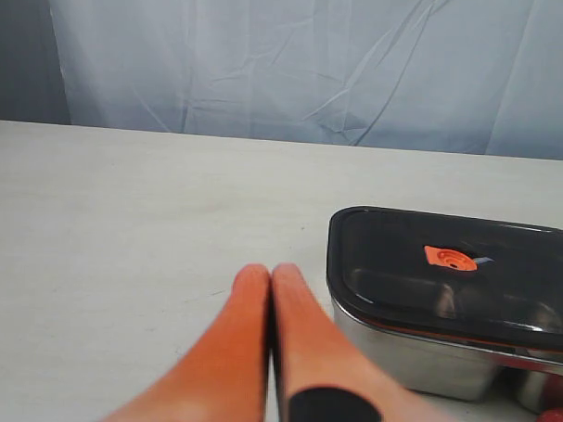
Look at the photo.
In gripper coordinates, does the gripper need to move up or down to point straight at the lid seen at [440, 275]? down
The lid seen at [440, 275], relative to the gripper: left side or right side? right
